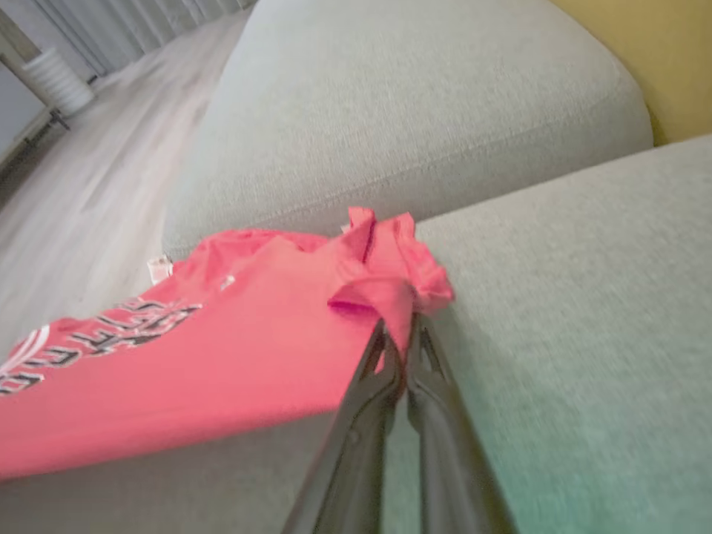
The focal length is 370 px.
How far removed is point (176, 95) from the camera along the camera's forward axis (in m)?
2.05

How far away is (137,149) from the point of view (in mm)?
1758

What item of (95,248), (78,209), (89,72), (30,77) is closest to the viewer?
(95,248)

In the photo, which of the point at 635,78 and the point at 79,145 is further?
the point at 79,145

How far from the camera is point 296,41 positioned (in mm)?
585

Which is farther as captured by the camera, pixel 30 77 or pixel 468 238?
pixel 30 77

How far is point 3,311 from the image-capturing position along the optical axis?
4.231 feet

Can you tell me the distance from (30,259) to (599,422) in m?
1.86

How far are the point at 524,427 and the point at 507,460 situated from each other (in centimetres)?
1.5

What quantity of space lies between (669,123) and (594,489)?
38.1 centimetres

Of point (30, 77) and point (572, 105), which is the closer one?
point (572, 105)

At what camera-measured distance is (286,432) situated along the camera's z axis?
17.2 centimetres

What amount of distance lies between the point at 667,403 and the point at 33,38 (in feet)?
12.48

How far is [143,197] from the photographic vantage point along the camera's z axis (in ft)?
4.57

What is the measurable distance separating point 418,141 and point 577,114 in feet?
0.47

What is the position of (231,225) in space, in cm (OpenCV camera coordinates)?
(-12.7, -4.2, 40.0)

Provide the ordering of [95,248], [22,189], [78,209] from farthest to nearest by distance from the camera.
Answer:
1. [22,189]
2. [78,209]
3. [95,248]

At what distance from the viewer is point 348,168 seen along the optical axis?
1.210 ft

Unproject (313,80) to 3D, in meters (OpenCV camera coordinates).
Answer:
(-0.050, -0.227, 0.471)

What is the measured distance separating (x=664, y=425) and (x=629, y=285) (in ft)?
0.22

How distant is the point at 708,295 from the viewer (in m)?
0.14

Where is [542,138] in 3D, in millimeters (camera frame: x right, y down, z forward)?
(168, -117, 321)

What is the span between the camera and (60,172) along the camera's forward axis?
2.00 metres
